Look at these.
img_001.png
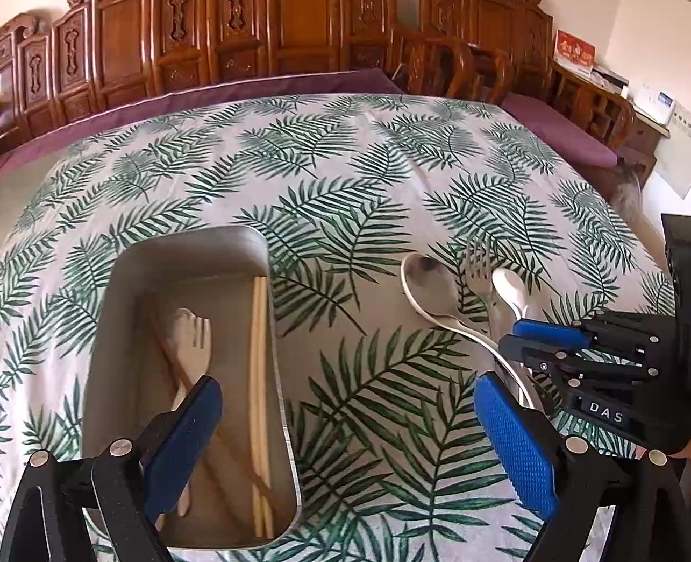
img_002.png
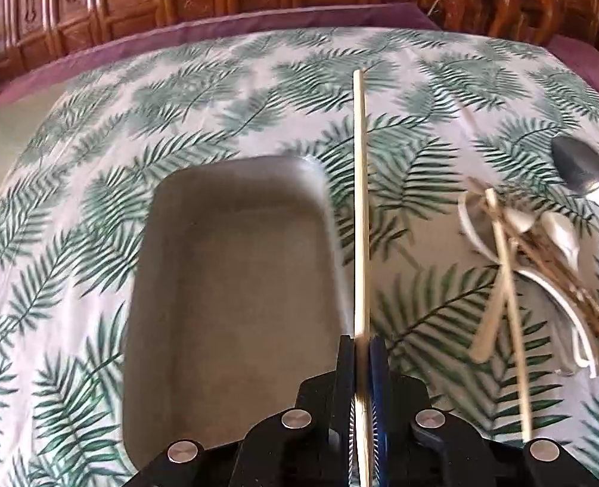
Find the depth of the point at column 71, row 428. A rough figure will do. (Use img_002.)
8 inches
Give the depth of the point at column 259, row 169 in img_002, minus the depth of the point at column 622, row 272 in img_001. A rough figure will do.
-2 inches
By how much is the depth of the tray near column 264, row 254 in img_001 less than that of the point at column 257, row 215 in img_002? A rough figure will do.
2 inches
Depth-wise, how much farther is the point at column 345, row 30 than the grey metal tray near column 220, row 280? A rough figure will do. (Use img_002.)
12 inches
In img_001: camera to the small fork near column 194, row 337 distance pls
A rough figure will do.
8 inches
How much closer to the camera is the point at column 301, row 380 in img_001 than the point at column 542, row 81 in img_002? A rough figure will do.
10 inches
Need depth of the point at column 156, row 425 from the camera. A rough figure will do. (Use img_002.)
7 inches
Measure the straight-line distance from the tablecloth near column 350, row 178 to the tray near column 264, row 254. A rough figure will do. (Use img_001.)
7 inches
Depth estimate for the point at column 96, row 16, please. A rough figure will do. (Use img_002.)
39 inches
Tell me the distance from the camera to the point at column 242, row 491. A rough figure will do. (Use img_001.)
6 inches
